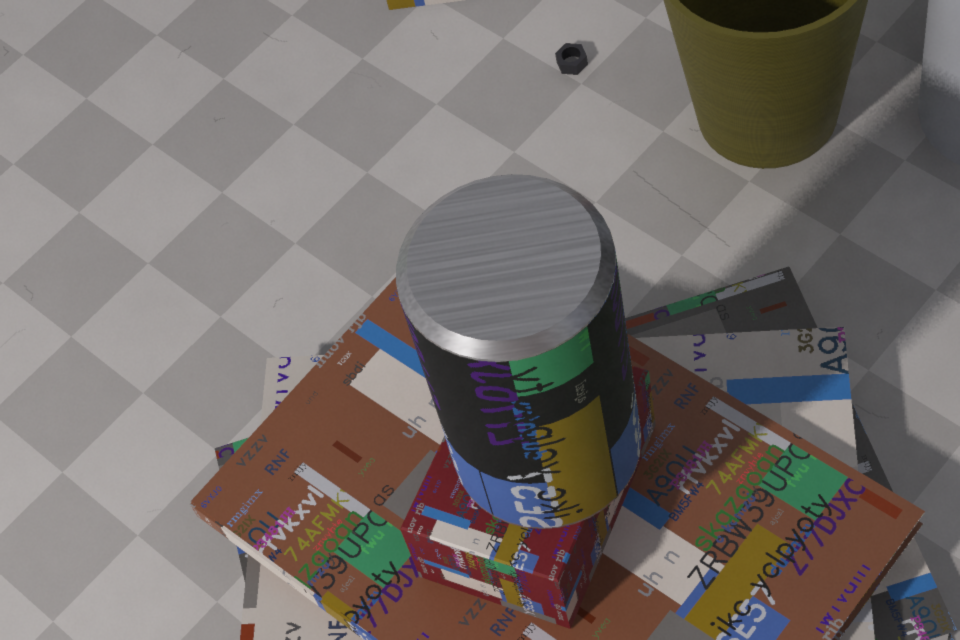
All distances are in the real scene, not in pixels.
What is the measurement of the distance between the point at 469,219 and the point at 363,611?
18.5 centimetres

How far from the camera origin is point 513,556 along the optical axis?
624 millimetres

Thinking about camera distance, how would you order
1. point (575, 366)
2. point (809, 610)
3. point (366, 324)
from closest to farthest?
point (575, 366)
point (809, 610)
point (366, 324)

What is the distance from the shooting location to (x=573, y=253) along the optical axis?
53.9cm

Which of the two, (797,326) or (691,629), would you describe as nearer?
(691,629)

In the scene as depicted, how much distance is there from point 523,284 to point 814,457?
188mm

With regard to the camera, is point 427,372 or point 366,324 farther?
point 366,324

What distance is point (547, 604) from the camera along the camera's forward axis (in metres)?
0.64

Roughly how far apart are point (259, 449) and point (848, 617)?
231 mm

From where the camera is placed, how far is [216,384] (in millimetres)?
774

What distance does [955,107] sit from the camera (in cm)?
75.2

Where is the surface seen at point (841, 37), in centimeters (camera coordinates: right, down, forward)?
(14.2, -11.1, 71.7)

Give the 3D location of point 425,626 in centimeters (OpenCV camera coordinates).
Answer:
(-2.0, 11.1, 66.2)

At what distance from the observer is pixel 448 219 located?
1.809 feet

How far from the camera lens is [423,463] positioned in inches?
27.43

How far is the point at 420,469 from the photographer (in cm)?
69.6

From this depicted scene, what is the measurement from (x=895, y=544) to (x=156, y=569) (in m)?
0.29
